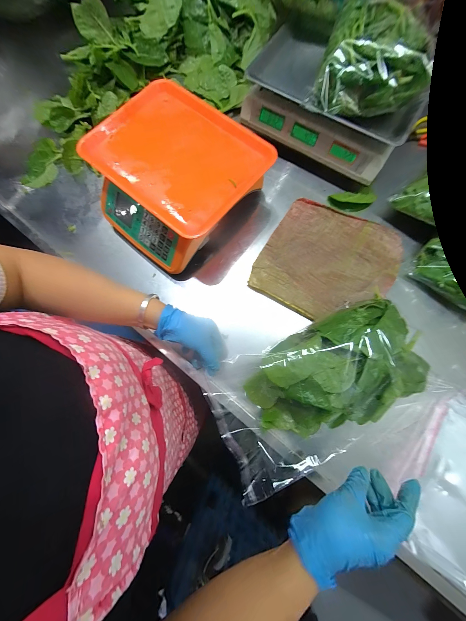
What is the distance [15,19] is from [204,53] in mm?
576

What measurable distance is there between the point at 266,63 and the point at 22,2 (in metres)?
0.741

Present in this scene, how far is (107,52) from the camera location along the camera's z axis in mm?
501

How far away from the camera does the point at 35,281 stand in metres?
0.253

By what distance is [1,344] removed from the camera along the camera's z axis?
0.153 m

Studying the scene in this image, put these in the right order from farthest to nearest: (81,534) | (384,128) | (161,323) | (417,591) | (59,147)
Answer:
(417,591), (59,147), (384,128), (161,323), (81,534)

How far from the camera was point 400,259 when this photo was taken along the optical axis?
45.6 cm

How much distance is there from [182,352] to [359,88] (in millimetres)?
558

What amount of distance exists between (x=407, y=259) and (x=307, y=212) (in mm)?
239

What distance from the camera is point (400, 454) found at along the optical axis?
37.5 cm

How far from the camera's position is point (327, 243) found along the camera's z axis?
1.524 feet

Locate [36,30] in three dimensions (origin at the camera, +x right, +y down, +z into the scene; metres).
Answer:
(-0.570, -0.812, 0.611)

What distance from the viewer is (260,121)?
1.576 ft

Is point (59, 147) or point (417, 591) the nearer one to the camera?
point (59, 147)

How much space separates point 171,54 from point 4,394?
33.65 inches

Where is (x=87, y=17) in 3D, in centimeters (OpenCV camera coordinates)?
(-32.8, -66.1, 47.5)

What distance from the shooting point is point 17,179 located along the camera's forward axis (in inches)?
20.20

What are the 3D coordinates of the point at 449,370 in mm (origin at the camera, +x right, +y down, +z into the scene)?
(415, 115, 405)

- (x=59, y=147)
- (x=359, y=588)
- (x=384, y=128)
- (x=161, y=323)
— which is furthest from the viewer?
(x=359, y=588)

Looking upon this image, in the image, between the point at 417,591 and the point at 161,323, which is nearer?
the point at 161,323

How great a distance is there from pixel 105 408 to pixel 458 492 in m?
0.571

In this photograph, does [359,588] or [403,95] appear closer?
[403,95]

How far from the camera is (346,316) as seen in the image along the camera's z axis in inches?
14.23
